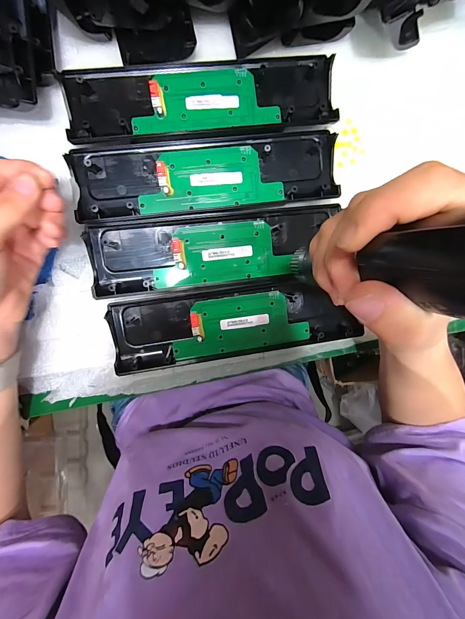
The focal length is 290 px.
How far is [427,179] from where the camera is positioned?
4.07 inches

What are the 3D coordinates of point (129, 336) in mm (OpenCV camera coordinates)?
(-100, 26, 279)

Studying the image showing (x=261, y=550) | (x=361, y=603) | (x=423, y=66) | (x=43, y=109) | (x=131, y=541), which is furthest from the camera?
(x=423, y=66)

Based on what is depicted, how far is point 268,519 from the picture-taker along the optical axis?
207 mm

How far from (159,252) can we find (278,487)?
22.9 cm

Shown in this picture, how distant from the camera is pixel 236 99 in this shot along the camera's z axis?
26.9cm

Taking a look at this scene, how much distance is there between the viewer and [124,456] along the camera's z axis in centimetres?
30.6

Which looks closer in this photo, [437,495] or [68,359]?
[437,495]

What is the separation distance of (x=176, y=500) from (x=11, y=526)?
15.9cm

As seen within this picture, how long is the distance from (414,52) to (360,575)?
17.81 inches

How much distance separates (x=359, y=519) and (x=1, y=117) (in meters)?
0.44

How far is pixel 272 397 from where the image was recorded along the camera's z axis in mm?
394

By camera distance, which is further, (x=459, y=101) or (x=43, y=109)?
(x=459, y=101)

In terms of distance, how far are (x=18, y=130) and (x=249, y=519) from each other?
1.243ft

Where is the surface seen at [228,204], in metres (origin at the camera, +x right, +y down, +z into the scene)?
(-0.004, -0.102, 0.278)

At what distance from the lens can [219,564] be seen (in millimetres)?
190

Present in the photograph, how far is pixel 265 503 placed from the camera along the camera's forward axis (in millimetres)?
218

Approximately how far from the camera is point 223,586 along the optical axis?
17.7 centimetres

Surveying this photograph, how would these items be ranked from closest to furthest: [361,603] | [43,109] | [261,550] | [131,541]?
[361,603] → [261,550] → [131,541] → [43,109]

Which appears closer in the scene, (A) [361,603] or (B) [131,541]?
(A) [361,603]

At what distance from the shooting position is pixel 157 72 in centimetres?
26.1

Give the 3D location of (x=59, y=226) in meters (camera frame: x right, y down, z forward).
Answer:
(-0.126, -0.060, 0.210)

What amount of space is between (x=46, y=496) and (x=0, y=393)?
0.94 metres
